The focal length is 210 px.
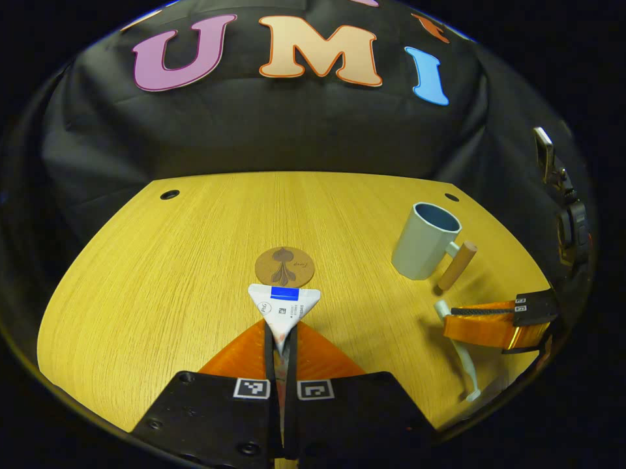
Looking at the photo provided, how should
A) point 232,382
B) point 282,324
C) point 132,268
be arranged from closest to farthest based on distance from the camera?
point 232,382, point 282,324, point 132,268

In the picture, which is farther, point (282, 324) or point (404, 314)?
point (404, 314)

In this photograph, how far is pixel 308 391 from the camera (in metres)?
0.061

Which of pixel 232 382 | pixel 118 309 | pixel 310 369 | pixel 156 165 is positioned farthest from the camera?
pixel 156 165

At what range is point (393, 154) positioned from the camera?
580mm

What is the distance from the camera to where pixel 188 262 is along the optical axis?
0.838ft

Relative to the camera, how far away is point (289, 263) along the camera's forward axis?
269 millimetres

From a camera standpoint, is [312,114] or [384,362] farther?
[312,114]

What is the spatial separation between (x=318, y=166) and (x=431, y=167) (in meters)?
0.419

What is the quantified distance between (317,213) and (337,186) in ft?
0.532

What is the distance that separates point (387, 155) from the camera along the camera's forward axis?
0.579 metres

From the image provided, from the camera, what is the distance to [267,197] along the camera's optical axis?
1.413 feet

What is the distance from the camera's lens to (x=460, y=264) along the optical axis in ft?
0.676

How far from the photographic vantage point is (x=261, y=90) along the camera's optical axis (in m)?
0.395

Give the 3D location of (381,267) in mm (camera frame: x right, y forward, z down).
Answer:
(99, 284, 52)

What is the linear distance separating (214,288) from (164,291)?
0.071m

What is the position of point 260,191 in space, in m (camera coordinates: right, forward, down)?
(-0.117, 0.453, -0.111)

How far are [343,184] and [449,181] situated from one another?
0.508 metres

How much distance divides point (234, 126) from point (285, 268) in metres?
0.454

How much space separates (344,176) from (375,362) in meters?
0.526

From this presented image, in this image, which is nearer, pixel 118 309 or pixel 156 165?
pixel 118 309

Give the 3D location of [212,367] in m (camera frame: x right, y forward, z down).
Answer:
(-0.045, 0.072, 0.073)

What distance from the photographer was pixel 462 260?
0.666 ft
